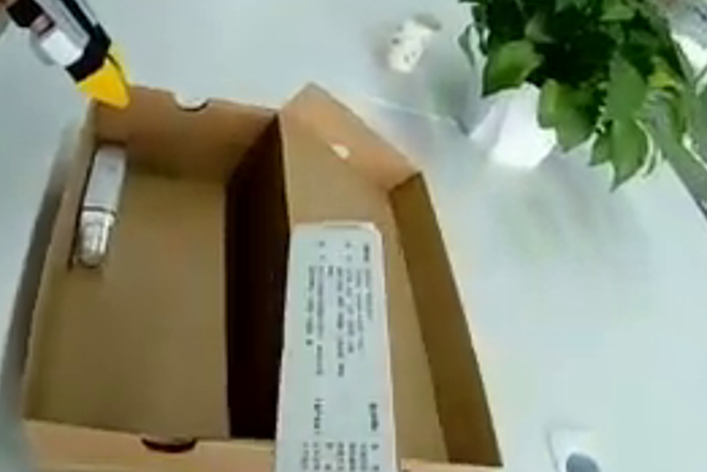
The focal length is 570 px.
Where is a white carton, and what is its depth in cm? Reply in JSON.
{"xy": [334, 459], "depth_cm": 11.9}
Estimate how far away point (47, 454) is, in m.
0.265
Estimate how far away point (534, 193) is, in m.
0.734
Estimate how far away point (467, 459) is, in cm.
39.0
